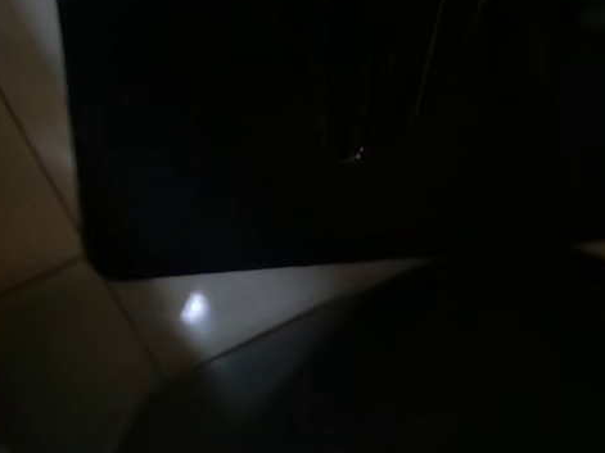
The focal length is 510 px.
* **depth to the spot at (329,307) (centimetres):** 59
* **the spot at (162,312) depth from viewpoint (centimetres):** 58
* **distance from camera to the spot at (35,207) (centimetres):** 55
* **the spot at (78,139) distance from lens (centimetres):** 54
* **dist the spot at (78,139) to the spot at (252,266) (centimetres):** 23
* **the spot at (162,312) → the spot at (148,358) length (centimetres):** 6
